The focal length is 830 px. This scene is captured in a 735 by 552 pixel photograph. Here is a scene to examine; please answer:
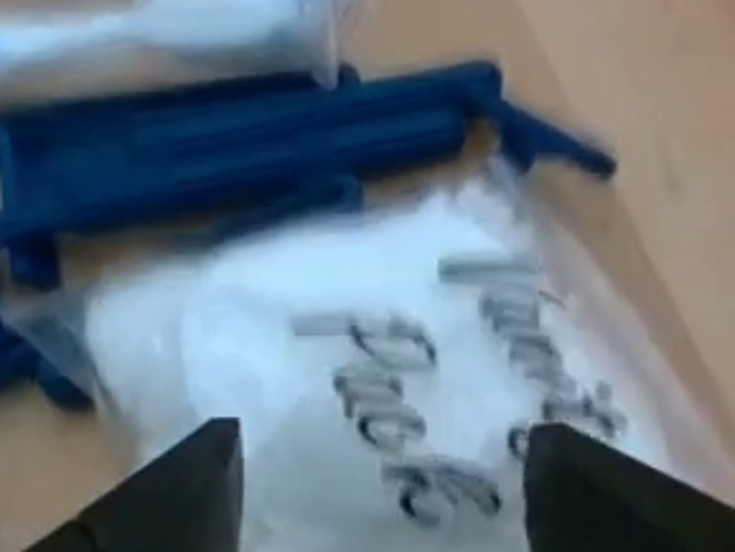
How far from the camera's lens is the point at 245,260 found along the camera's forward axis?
135 millimetres

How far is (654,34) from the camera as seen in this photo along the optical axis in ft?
0.691

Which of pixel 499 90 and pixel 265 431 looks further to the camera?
pixel 499 90

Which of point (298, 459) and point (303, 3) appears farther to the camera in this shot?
point (303, 3)

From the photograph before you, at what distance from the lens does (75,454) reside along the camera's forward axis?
14.5cm

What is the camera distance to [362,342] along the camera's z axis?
0.398 feet

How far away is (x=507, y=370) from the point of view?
0.120m

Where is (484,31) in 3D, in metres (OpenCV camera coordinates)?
(0.029, -0.061, 0.212)

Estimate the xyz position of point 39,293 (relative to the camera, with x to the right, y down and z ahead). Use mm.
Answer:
(-66, 4, 160)

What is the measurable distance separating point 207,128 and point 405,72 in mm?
46

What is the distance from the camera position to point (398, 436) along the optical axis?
0.368ft

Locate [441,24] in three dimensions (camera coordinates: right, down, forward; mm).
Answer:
(18, -64, 214)

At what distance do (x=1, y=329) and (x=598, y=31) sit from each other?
15.8 cm

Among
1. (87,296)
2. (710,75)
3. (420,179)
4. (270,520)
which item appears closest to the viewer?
(270,520)

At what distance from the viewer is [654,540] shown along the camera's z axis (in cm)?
7.4

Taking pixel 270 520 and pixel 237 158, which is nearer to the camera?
pixel 270 520

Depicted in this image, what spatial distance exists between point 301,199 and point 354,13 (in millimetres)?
74

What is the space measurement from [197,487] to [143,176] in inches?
3.92

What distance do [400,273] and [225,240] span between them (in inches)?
1.92

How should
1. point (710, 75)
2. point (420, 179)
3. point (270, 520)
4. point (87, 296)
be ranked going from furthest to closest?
point (710, 75) → point (420, 179) → point (87, 296) → point (270, 520)

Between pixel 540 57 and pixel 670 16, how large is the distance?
0.119 feet

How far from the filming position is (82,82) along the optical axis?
0.182 m

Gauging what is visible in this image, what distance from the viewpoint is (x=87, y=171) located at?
166 millimetres
